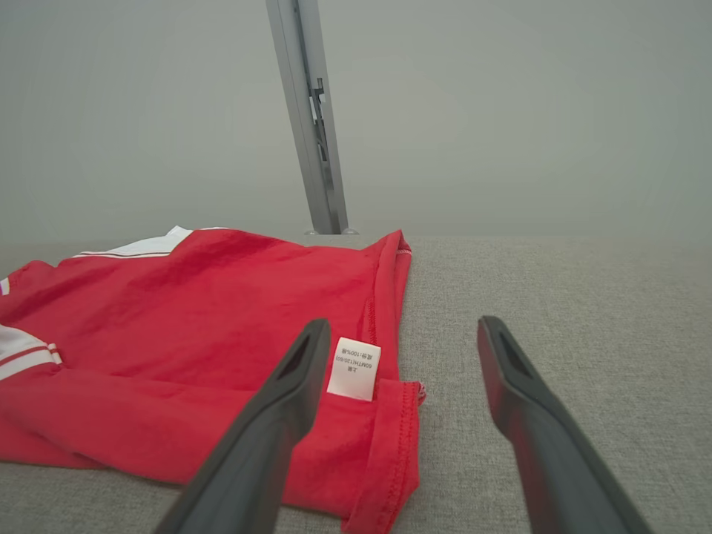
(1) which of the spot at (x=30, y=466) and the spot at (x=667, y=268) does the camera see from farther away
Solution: The spot at (x=667, y=268).
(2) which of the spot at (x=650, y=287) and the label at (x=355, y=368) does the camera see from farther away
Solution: The spot at (x=650, y=287).
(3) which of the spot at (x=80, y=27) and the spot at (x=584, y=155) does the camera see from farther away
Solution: The spot at (x=80, y=27).
